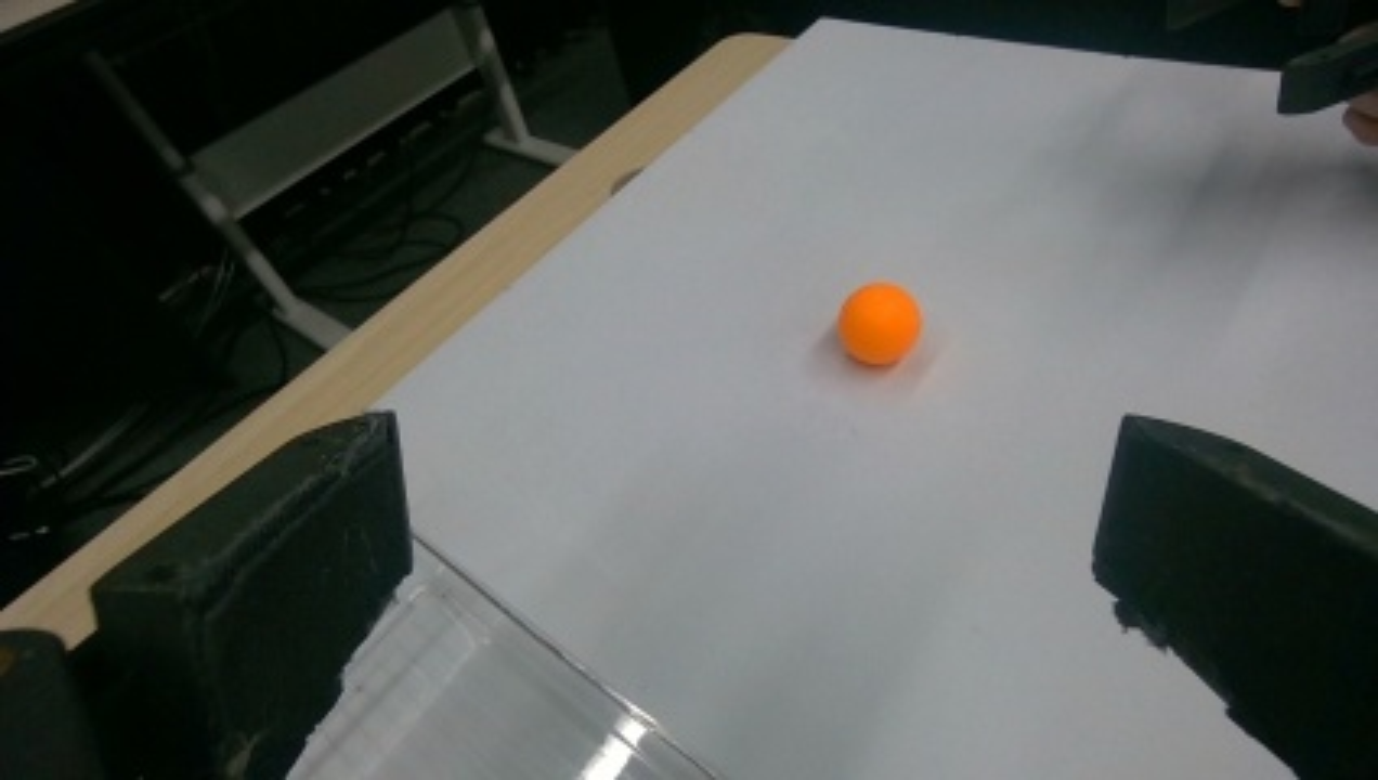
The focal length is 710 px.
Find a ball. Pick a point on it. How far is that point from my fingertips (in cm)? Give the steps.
Where the fingertips would meet: at (748, 437), depth ≈ 11.4 cm
Ball: at (879, 326), depth ≈ 33.9 cm
Forward = object depth - fingertip depth = 33.9 - 11.4 = 22.5 cm
Right of the fingertips ≈ 8.2 cm
Down from the fingertips ≈ -3.8 cm
Distance = √(forward² + right² + down²) = √(22.5² + 8.2² + (-3.8)²) = 24.2 cm
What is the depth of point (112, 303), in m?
1.15
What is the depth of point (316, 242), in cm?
181.8
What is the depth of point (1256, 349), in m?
0.33
